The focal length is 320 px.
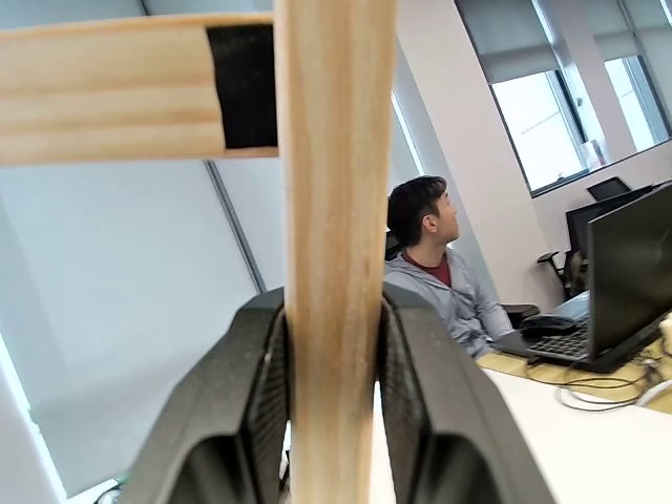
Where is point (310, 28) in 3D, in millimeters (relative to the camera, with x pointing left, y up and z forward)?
(5, 47, 61)

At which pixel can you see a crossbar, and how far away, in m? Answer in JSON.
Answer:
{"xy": [105, 95], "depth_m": 0.078}

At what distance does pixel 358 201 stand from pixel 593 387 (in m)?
0.62

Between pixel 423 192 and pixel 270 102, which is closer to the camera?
pixel 270 102

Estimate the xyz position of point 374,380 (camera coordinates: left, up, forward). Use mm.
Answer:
(-10, -29, 83)

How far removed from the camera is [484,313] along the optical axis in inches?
40.09

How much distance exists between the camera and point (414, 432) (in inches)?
2.24

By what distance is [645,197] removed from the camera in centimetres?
49.1

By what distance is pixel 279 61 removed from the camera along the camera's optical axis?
6.5cm

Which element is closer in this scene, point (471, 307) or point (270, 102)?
point (270, 102)

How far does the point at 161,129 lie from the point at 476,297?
107.5 centimetres

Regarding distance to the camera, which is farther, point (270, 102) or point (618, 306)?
point (618, 306)

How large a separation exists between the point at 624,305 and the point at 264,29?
684 mm

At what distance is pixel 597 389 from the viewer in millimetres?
491

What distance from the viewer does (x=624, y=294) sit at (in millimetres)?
523

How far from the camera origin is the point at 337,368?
3.15 inches

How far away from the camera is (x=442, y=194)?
98.1 cm

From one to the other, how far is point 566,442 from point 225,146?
527 millimetres
